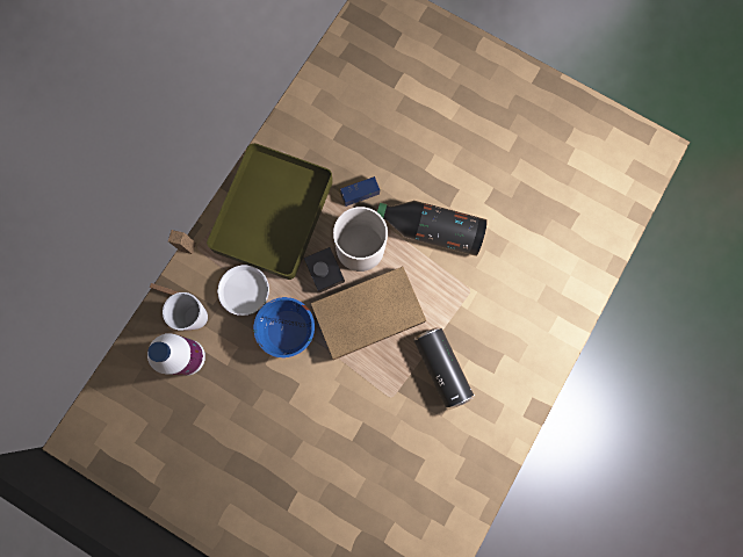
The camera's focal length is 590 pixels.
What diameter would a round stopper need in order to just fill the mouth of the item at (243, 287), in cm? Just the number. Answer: 8.5
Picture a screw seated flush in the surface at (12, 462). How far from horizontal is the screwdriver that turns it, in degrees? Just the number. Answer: 0
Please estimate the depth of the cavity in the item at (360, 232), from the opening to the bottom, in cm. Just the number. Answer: 10.1
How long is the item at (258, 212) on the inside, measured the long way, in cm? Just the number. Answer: 20.5
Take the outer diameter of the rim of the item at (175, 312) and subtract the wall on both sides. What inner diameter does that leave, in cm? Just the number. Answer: 5.7
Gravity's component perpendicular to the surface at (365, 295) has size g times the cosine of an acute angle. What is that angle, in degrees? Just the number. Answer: 0
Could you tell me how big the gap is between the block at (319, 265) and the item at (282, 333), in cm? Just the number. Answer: 3.8
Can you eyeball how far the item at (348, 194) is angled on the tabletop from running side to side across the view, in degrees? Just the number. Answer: 21
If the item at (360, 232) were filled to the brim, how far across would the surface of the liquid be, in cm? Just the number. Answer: 8.4
